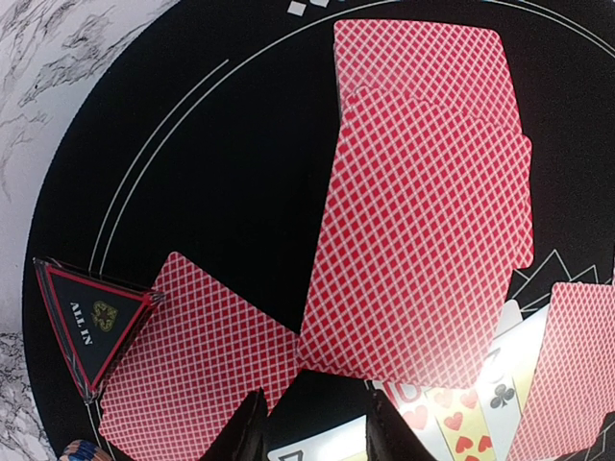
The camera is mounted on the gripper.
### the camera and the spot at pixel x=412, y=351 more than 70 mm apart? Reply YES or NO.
YES

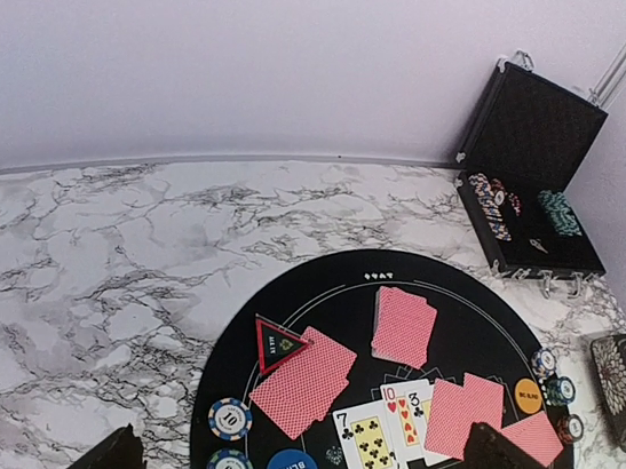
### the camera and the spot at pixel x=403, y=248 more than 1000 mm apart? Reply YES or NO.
NO

